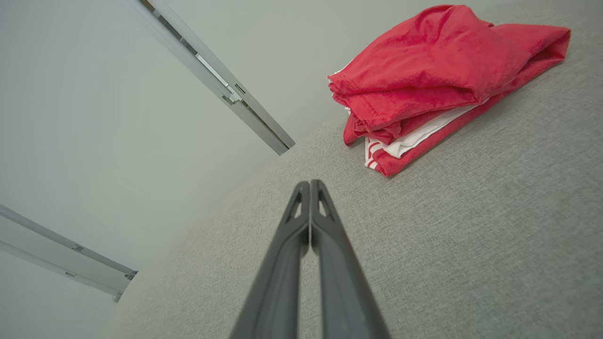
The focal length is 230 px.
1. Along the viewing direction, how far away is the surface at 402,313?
About 16 centimetres from the camera.
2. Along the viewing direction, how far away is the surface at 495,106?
About 21 centimetres from the camera.
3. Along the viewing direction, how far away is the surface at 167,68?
About 64 centimetres from the camera.
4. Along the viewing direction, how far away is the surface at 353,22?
About 61 centimetres from the camera.
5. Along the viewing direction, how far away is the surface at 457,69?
About 20 centimetres from the camera.
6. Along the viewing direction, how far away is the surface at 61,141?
About 73 centimetres from the camera.
